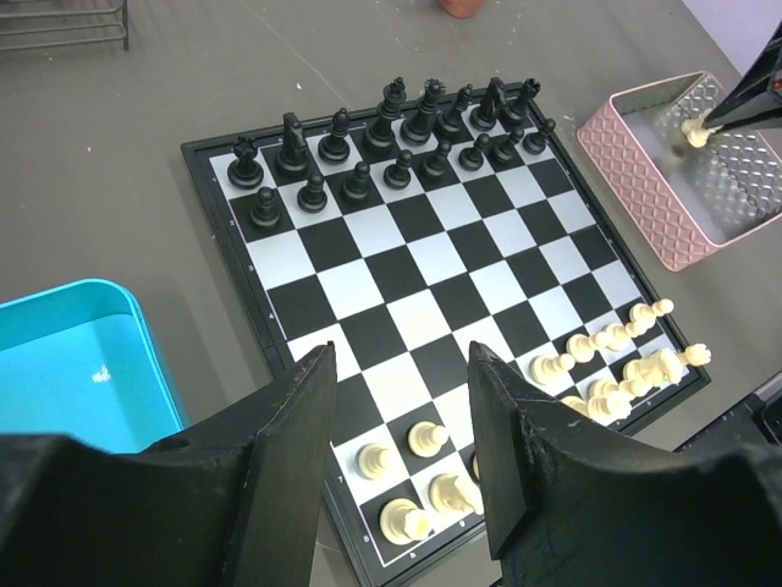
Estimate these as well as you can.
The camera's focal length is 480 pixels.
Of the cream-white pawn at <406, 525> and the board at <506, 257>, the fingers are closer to the cream-white pawn.
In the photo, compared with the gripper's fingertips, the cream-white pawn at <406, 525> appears lower.
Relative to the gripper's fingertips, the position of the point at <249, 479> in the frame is lower.
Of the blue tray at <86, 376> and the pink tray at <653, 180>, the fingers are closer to the blue tray.
